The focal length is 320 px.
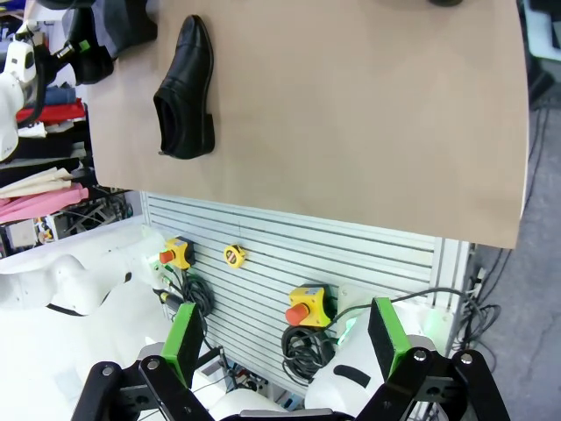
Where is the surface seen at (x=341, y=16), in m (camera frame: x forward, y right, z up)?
(0.368, 0.081, 0.269)

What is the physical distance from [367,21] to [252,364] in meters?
0.980

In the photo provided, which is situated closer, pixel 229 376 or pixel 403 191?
pixel 403 191

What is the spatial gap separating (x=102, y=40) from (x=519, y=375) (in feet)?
6.558

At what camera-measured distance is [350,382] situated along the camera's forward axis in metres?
0.416

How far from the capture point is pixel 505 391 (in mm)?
1085

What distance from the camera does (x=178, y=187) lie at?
695 mm

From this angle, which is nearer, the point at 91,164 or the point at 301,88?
the point at 301,88

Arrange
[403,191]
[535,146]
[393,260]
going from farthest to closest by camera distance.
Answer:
[535,146]
[393,260]
[403,191]

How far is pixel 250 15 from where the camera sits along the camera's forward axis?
0.455 meters

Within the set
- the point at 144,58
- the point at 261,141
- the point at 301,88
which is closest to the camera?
the point at 301,88

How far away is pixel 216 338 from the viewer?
1046 millimetres

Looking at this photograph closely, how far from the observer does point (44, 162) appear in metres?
1.518

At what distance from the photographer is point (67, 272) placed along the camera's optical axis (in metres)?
0.794

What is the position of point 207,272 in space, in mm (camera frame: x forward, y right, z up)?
(957, -228, -175)

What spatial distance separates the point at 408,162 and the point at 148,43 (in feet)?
2.120

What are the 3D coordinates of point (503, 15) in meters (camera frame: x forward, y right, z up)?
(0.245, 0.253, 0.227)

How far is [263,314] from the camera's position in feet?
2.785

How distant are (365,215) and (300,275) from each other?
0.328m

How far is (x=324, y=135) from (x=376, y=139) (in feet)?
0.257

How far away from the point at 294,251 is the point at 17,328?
1.820 meters

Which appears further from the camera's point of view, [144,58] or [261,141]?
[144,58]

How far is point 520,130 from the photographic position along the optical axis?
0.278 m
